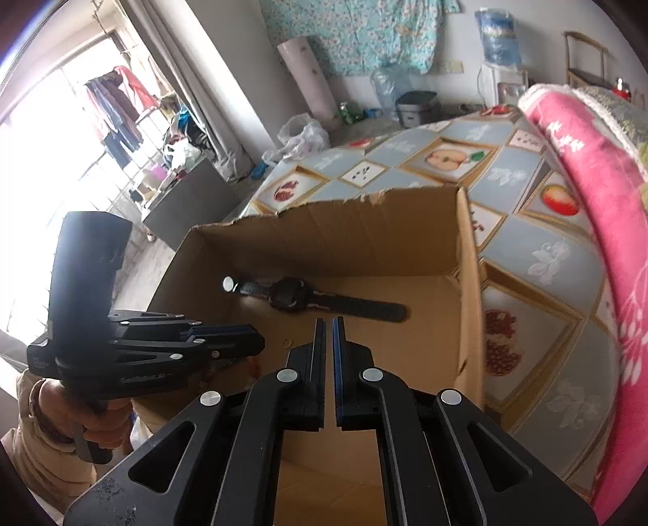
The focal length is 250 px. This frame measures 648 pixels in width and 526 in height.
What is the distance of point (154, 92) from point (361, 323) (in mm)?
2532

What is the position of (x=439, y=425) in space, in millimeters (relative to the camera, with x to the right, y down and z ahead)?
(33, 49, 60)

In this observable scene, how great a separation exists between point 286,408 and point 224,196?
155.0 cm

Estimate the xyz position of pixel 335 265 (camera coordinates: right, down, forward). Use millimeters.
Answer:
(5, 0, 260)

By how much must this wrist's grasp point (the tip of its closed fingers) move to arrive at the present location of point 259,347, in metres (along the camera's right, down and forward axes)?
(-0.052, 0.022, 0.038)

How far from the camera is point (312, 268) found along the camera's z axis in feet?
0.900

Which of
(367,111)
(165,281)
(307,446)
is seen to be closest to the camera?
(307,446)

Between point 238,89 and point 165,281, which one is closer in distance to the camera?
point 165,281

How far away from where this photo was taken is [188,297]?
0.263 m

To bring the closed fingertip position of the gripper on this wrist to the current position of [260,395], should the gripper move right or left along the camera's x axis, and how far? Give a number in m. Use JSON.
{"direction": "left", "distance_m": 0.023}

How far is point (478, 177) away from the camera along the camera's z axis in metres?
0.284

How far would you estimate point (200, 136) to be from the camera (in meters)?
1.473

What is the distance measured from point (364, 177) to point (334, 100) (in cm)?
156.8

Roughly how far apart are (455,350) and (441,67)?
5.891 feet

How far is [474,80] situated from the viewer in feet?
3.629

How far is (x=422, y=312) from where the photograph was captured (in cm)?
21.6

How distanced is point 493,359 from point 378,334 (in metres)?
0.109

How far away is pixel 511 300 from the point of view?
0.184 metres

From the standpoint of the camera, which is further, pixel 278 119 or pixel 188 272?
pixel 278 119

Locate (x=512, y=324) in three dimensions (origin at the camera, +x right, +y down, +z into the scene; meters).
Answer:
(0.160, 0.052, 0.172)

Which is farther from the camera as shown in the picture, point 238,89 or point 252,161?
point 252,161

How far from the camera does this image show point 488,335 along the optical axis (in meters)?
0.180

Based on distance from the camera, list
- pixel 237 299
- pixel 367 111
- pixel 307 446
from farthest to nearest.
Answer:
pixel 367 111 → pixel 237 299 → pixel 307 446

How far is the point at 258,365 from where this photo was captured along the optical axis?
252 mm

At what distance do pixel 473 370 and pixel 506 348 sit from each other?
111 millimetres

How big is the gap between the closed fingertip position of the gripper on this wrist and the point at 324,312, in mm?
132

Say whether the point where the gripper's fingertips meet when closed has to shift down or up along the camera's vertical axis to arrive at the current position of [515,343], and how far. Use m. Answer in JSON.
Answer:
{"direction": "down", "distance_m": 0.030}
